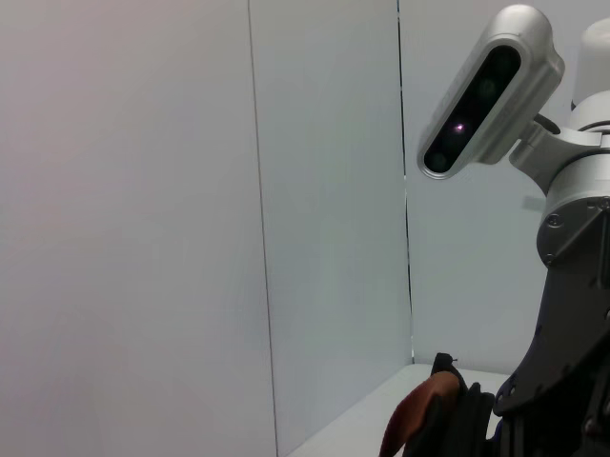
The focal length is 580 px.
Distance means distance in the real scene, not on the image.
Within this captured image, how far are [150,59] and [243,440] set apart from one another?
390 mm

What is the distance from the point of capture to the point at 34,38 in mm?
413

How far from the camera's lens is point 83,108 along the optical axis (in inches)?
17.54

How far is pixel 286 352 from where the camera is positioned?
2.211 feet

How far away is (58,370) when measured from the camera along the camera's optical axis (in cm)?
43.1

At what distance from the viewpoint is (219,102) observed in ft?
1.880

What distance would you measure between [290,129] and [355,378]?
1.199ft

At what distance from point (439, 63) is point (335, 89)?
0.232 metres

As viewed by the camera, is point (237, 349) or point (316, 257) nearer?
point (237, 349)

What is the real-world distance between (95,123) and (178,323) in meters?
0.191

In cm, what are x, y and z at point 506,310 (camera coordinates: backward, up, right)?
(-90.1, -12.3, 32.1)

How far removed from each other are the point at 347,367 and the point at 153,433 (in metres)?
0.347

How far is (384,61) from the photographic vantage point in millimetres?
878

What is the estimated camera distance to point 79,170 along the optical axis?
444 mm

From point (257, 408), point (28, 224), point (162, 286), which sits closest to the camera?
point (28, 224)

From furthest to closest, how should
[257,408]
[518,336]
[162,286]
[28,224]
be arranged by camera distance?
[518,336] → [257,408] → [162,286] → [28,224]

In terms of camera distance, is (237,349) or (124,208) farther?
(237,349)

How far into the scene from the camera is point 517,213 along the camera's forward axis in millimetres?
877

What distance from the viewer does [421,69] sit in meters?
0.915

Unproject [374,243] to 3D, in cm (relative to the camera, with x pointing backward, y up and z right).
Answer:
(-86.0, -1.8, 11.2)

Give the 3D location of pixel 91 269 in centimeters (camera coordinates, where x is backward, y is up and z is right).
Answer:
(-45.4, -3.0, -16.0)

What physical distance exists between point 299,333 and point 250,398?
10.9cm

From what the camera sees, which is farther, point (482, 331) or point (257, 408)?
point (482, 331)
